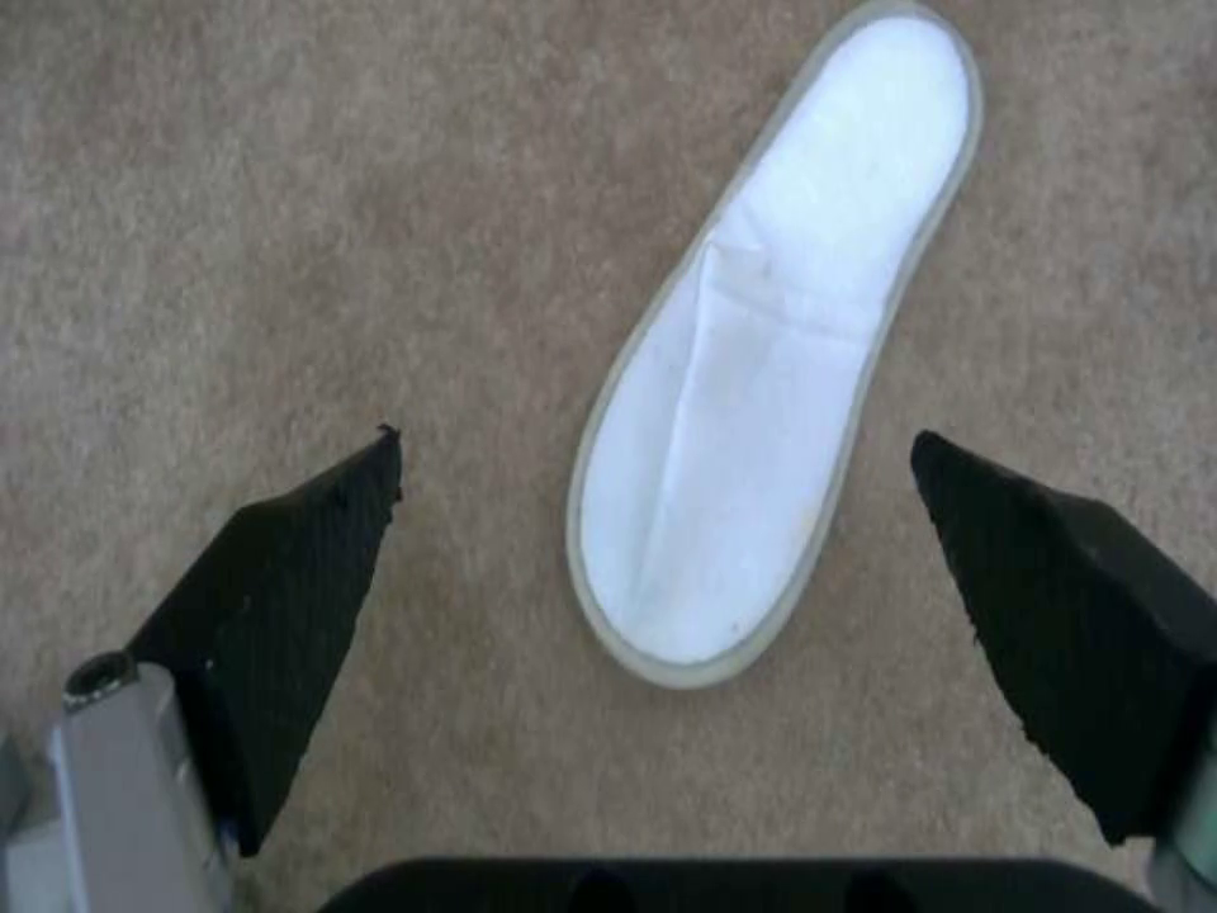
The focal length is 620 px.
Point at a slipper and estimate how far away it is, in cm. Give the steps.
Position in the image: (775, 354)
Edge pixels: (657, 293), (870, 375)
Size in pixels = sqrt((870 - 657)^2 + (375 - 293)^2) = 228 px
True size: about 9.9 cm
Distance from the camera = focal length * true size / size in pixels = 620 * 9.9 / 228 = 26.9 cm
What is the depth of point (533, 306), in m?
0.311
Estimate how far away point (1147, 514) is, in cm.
26.7
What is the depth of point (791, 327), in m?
0.269
